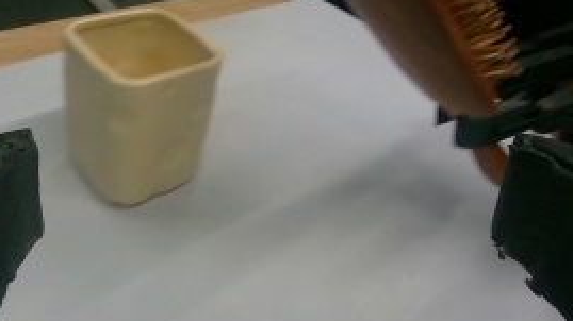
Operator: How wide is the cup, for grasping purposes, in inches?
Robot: 3.8
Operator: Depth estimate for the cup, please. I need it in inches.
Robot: 13.7
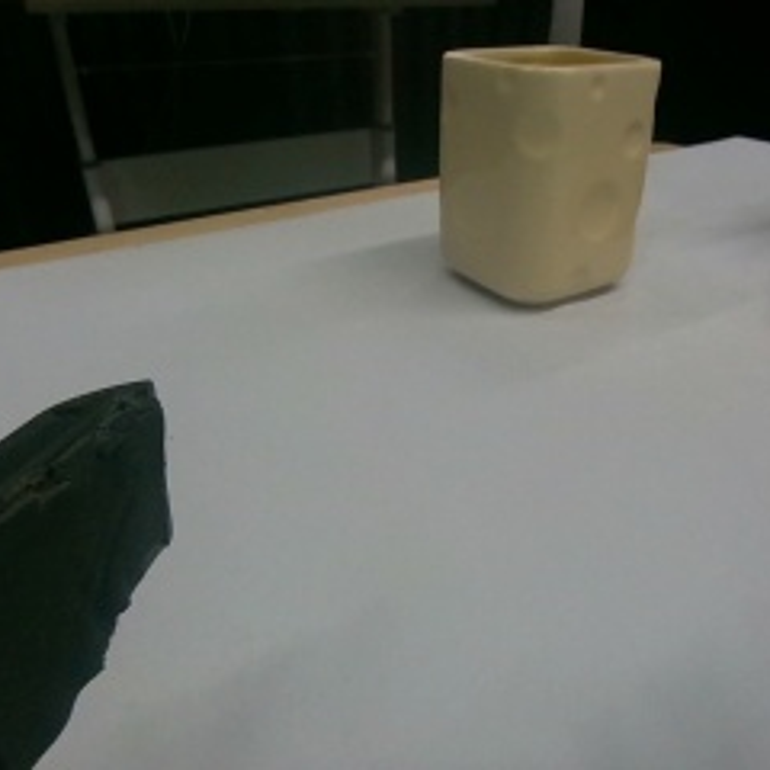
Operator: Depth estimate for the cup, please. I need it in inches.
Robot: 11.5
